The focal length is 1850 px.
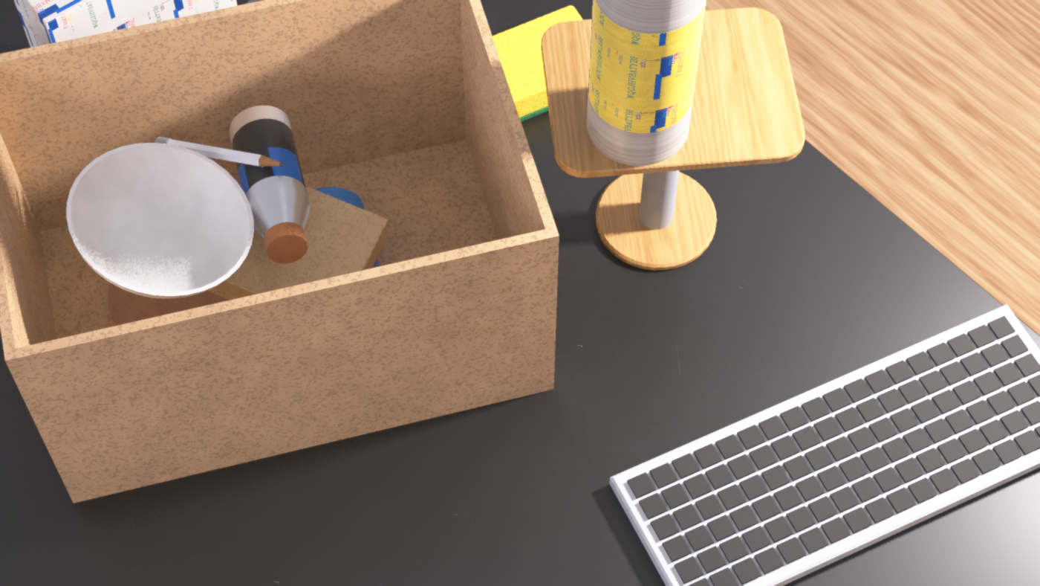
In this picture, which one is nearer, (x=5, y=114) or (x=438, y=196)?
(x=5, y=114)

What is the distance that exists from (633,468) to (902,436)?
0.21 m

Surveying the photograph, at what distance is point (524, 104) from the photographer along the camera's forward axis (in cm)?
157.7

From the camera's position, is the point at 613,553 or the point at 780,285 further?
the point at 780,285

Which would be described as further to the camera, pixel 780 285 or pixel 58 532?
pixel 780 285

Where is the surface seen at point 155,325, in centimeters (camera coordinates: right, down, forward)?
(-24.3, 2.2, 123.4)

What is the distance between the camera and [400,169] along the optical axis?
1.57 meters

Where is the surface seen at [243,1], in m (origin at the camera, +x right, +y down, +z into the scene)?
(-0.250, -0.263, 1.667)

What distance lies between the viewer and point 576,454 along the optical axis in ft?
4.69

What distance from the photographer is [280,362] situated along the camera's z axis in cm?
131.4

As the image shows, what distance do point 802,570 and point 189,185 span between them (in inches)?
21.11

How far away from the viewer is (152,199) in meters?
1.37

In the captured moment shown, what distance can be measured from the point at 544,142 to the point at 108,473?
46.8cm

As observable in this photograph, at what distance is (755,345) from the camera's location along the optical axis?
1.48 m

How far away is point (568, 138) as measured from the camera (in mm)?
1364

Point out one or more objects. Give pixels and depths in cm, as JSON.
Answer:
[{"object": "bowl", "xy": [160, 220], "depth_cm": 135.8}, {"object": "bottle", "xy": [273, 184], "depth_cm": 135.0}]

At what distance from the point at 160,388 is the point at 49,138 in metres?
0.26

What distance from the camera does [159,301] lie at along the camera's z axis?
4.897ft
